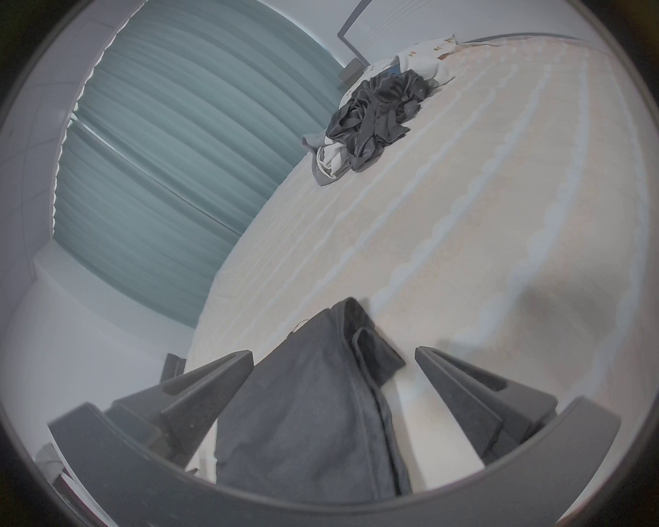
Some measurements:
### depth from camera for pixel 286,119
I'd estimate 114.5 cm.

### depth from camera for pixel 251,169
I'd estimate 129.5 cm.

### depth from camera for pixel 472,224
I'd estimate 12.0 cm.

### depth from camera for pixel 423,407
I'd estimate 8.6 cm.

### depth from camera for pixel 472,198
I'd estimate 12.8 cm.

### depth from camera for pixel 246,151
I'd estimate 120.5 cm.

